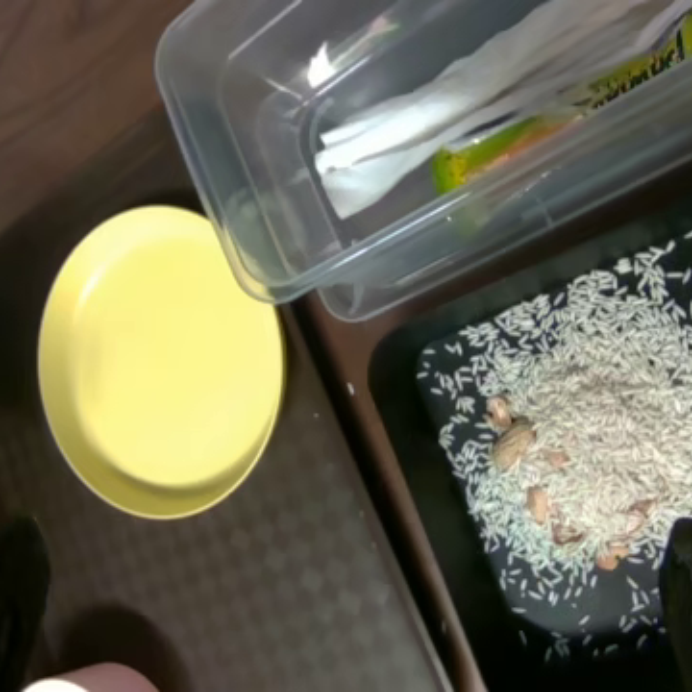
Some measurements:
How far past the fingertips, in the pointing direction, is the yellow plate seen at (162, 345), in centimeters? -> roughly 27.8 centimeters
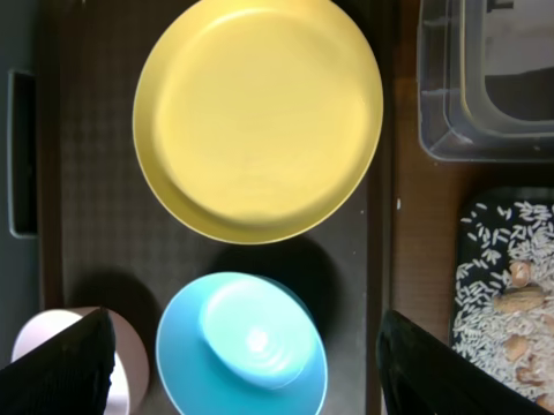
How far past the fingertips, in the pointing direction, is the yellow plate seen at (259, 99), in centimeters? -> roughly 21.3 centimeters
